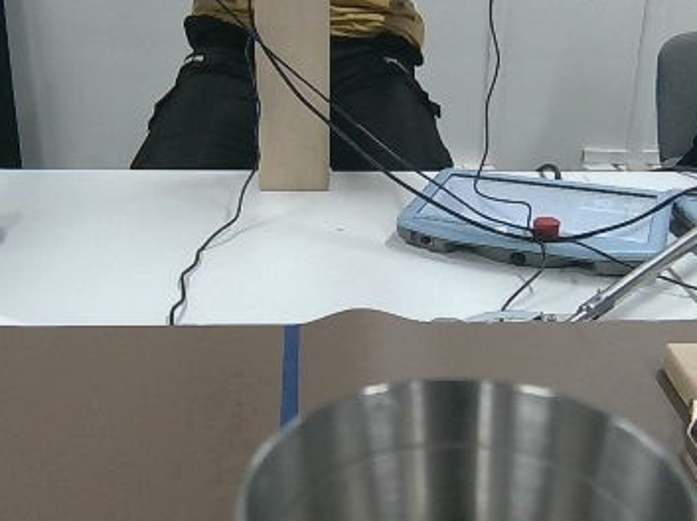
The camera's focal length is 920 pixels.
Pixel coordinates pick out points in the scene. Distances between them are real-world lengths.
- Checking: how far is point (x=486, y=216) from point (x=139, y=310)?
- Just about 40.8 cm.
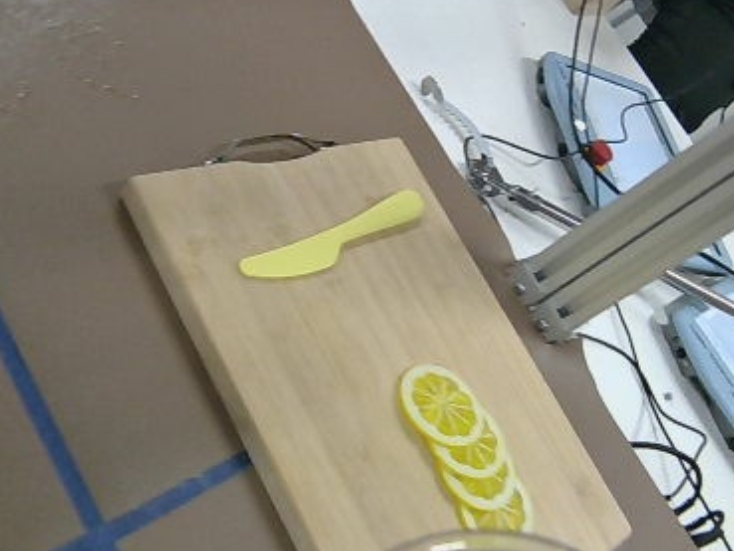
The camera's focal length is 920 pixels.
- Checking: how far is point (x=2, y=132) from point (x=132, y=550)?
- Just about 23.7 cm.
